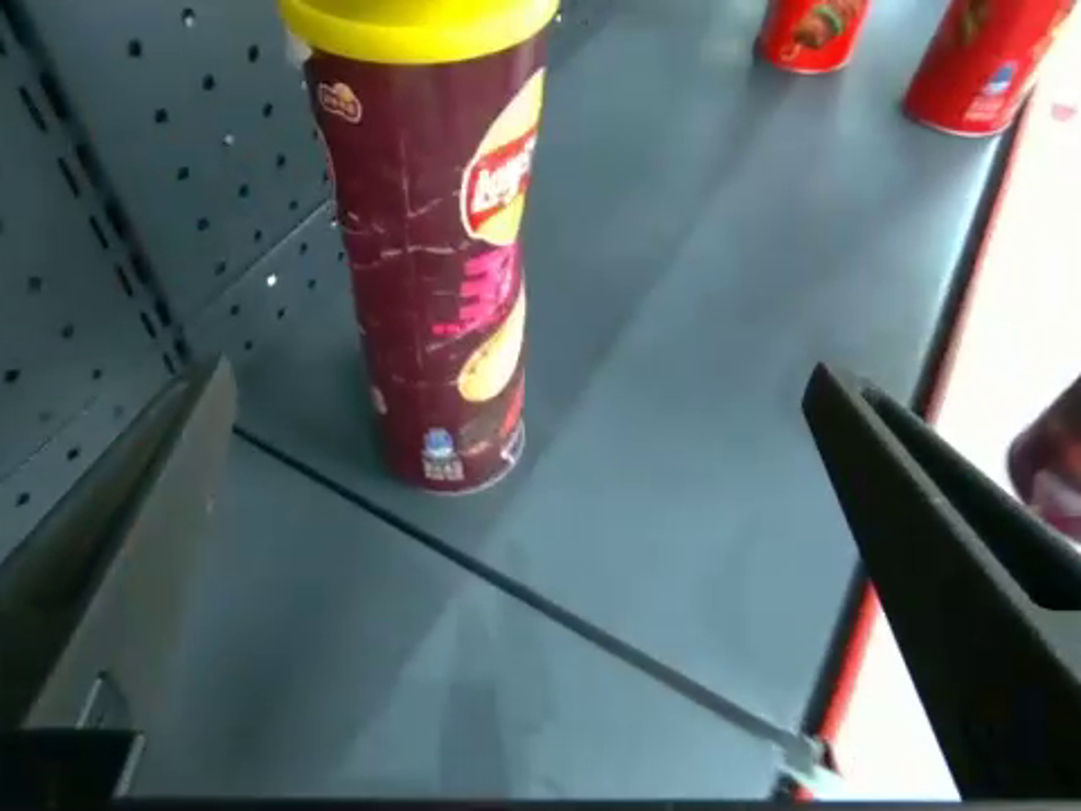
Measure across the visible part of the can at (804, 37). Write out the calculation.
Real size ≈ 6.3 cm
Endpoints: (760, 37), (856, 37)
Apparent size = 856 - 760 = 96 px
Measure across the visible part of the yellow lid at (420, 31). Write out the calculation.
Real size ≈ 6.1 cm
Endpoints: (293, 31), (537, 31)
Apparent size = 537 - 293 = 244 px
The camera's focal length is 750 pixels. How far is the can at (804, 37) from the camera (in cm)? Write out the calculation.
Depth = focal length * real size / apparent size = 750 * 6.3 / 96 = 49.2 cm
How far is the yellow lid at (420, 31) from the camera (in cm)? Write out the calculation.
Depth = focal length * real size / apparent size = 750 * 6.1 / 244 = 18.8 cm
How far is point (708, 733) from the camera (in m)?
0.270
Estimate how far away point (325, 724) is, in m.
0.277
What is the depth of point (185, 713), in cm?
28.0
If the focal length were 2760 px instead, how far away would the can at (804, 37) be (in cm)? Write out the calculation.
Depth = focal length * real size / apparent size = 2760 * 6.3 / 96 = 181.1 cm
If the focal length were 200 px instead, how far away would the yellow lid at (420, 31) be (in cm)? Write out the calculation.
Depth = focal length * real size / apparent size = 200 * 6.1 / 244 = 5.0 cm
